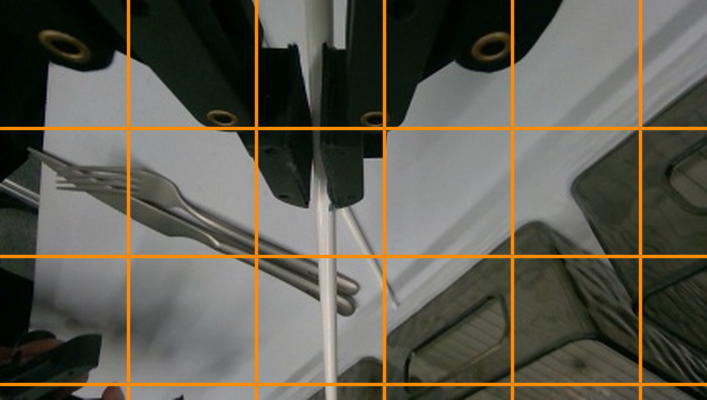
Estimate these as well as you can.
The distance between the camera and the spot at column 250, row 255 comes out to 24.5 cm.
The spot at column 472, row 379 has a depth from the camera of 17.7 cm.
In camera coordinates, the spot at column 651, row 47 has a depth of 15.1 cm.
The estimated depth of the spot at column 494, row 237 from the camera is 21.5 cm.
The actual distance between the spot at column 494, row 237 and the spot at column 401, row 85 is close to 17.6 cm.
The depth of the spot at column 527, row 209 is 20.2 cm.
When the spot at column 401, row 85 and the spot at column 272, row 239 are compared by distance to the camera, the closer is the spot at column 401, row 85.
